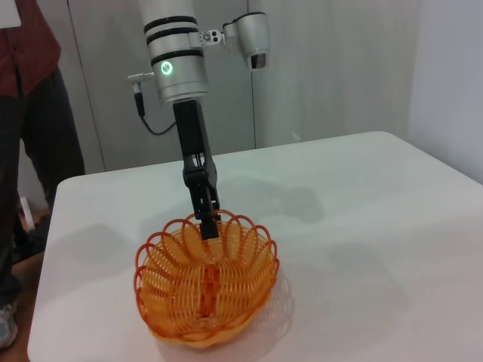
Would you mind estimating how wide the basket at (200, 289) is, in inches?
5.6 in
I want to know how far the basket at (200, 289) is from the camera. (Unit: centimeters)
46.7 cm
